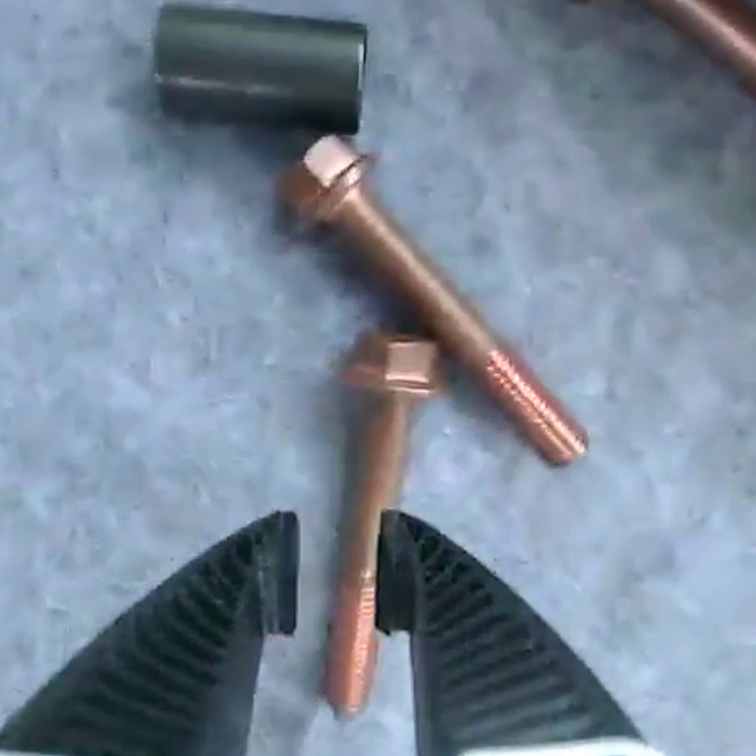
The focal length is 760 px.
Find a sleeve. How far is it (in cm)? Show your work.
Position in the image: (261, 64)
Edges: (154, 58), (362, 80)
Apparent span = sqrt((362 - 154)^2 + (80 - 58)^2) = 209 px
True span: about 3.3 cm
Distance = focal length * true span / apparent span = 760 * 3.3 / 209 = 12.0 cm
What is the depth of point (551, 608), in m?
0.152
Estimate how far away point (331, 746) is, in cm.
15.2
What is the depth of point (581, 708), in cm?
8.4
